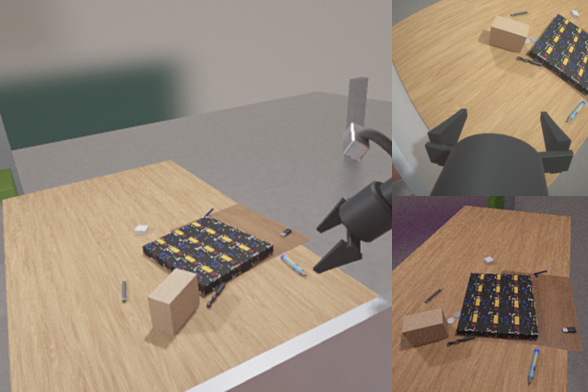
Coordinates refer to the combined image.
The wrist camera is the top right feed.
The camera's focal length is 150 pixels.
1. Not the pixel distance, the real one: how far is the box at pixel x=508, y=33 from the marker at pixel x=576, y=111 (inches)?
Just about 11.5 inches.
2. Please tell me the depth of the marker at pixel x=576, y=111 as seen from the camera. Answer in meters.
Depth: 0.388 meters.
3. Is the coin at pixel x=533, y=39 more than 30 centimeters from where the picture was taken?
Yes.
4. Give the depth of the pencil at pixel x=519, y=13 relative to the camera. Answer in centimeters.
That's 49.4 centimeters.
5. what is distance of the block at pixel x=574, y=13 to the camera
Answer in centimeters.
Somewhere near 52.0 centimeters.
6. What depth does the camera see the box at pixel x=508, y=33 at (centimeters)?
It's 38.2 centimeters away.
